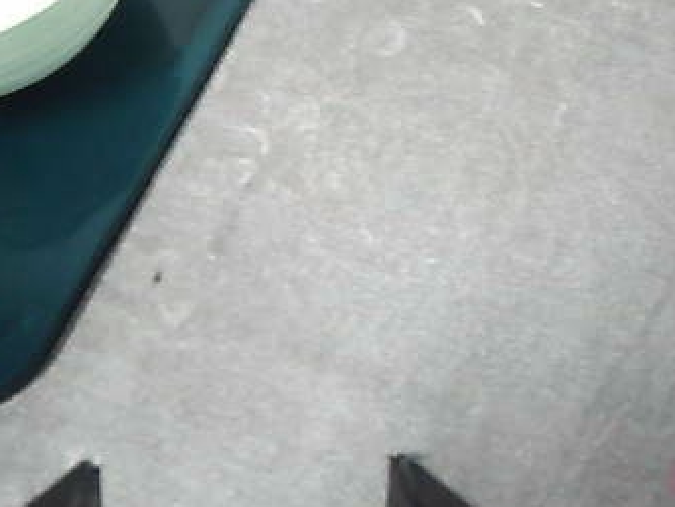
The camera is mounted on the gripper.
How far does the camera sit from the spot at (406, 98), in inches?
12.2 in, roughly.
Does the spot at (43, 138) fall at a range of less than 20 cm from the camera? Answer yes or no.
No.
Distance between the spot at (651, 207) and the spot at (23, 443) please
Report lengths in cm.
Looks like 20.0 cm.
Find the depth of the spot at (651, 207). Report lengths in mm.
Looks like 293 mm.
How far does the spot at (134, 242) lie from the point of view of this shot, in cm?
I'd estimate 28.1 cm.
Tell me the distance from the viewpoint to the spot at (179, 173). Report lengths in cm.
Its depth is about 29.3 cm.
